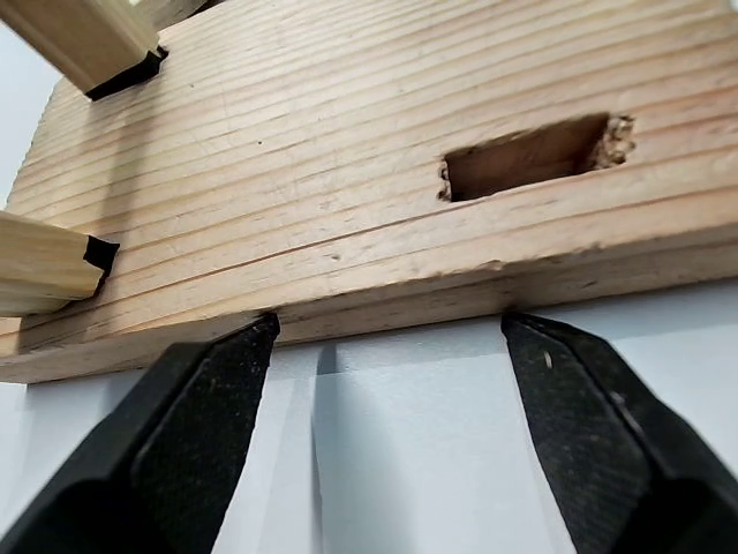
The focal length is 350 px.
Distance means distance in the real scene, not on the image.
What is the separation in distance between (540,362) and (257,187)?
0.302ft

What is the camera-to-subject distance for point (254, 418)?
0.274ft

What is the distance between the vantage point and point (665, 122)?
0.08 meters

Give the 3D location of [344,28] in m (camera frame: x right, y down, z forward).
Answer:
(-0.012, -0.095, 0.123)

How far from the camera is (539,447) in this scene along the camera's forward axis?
82 mm

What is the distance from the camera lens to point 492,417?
88mm

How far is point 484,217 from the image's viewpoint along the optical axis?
0.264ft

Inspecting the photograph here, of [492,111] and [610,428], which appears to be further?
[492,111]

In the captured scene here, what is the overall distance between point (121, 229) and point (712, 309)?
17.3cm

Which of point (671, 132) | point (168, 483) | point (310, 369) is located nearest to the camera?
point (168, 483)

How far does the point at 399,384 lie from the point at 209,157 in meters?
0.10

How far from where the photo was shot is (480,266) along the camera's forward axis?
0.253ft

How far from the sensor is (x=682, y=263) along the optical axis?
0.08 meters

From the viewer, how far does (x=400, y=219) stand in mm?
88

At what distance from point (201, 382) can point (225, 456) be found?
1.8 cm

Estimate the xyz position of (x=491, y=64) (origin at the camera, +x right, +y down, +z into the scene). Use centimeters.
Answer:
(3.2, -6.6, 9.8)

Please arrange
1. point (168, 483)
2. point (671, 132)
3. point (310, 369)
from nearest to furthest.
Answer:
1. point (168, 483)
2. point (671, 132)
3. point (310, 369)

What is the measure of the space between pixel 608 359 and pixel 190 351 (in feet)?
0.26

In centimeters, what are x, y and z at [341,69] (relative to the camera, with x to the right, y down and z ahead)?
(-1.2, -7.6, 11.6)

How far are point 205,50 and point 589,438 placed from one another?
0.603ft

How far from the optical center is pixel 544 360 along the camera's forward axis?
0.241ft

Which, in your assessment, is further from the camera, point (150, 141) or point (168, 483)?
point (150, 141)

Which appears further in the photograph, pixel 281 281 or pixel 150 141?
pixel 150 141
